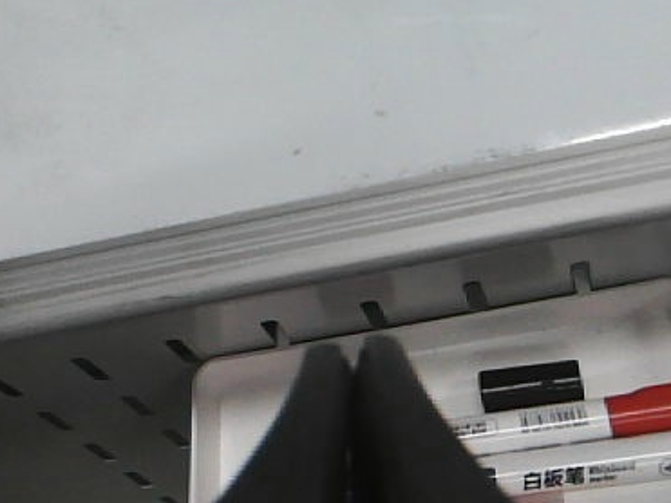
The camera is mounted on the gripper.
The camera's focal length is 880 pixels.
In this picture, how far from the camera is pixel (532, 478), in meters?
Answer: 0.325 meters
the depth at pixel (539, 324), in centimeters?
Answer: 34.9 centimeters
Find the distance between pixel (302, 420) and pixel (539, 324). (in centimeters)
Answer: 26.9 centimeters
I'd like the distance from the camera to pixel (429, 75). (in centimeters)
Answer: 20.4 centimeters
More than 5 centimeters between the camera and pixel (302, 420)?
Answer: yes
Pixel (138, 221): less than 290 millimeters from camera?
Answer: yes
